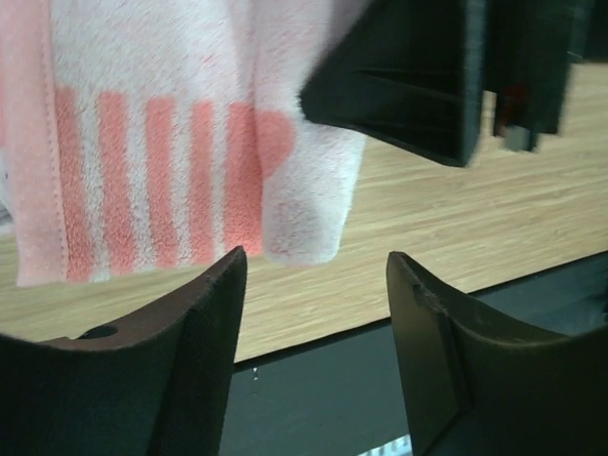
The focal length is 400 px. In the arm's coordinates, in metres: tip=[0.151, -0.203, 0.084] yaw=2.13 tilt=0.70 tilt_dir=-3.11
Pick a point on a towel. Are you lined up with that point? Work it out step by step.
Towel: pixel (162, 149)
Where the gripper would land if it went straight down: (282, 226)
Offset right in the image ~ -0.049 m
Offset up in the image ~ 0.037 m
Image right, in the arm's axes = (cos(yaw), sin(yaw)) = (cos(2.13), sin(2.13)) = (-0.531, 0.848)
Image up, in the arm's axes = (-sin(yaw), cos(yaw)) = (-0.848, -0.531)
Move = offset right * image right + offset up * image up = -0.049 * (-0.531, 0.848) + 0.037 * (-0.848, -0.531) = (-0.005, -0.061) m
New position = tip + move = (0.151, -0.203) + (-0.005, -0.061) = (0.146, -0.264) m
Distance to move = sqrt((-0.005)**2 + (-0.061)**2) = 0.061 m
Lined up (within 0.02 m)? 0.061 >= 0.02, so no
